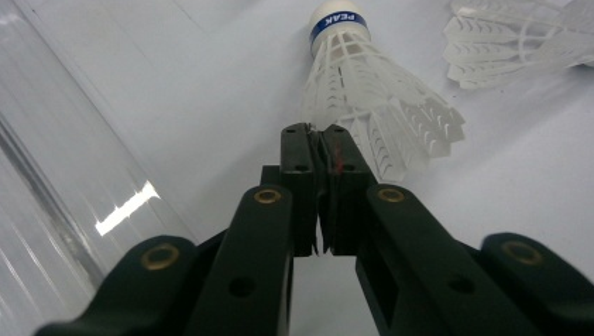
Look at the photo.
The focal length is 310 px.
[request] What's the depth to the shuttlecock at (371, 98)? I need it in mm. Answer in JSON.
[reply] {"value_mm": 129}
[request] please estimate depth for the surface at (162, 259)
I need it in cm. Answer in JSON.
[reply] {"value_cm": 6.0}
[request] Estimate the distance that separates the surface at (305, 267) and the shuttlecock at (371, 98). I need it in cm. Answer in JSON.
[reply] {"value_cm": 7.7}
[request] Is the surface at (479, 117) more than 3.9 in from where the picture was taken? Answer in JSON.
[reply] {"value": true}
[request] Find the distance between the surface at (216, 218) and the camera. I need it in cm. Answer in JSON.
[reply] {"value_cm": 13.5}
